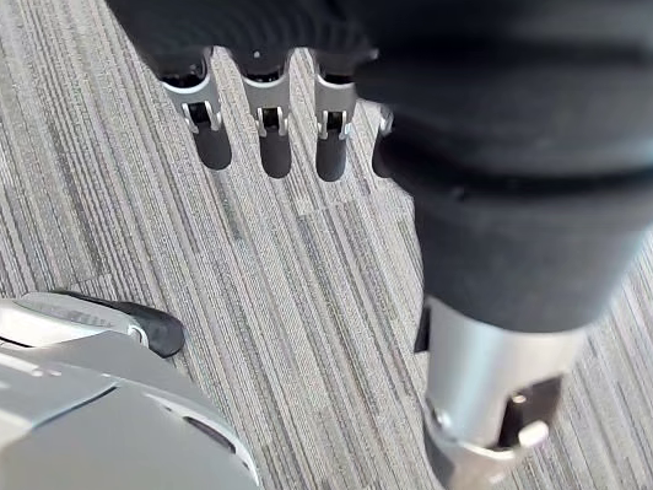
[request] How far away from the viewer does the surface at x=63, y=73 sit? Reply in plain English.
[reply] The camera is 22.0 in from the surface at x=63, y=73.
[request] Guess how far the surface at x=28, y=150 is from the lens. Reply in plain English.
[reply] I'd say 20.5 in.
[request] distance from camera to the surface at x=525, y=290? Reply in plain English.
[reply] The surface at x=525, y=290 sits about 2.2 in away.
